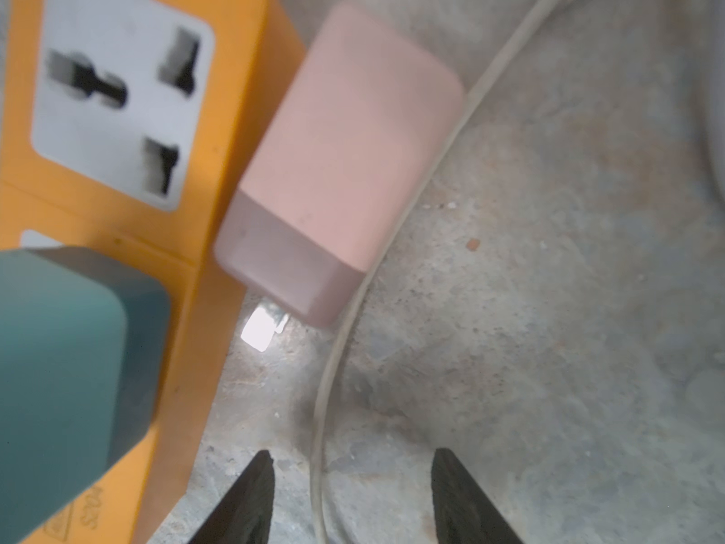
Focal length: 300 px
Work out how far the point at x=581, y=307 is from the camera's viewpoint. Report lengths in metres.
0.092

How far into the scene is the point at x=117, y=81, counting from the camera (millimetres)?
63

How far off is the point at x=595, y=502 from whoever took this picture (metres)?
0.101

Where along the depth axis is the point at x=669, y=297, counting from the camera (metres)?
0.089

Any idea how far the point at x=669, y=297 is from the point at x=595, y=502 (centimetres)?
6.7

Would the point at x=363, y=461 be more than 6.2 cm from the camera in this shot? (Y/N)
Y.

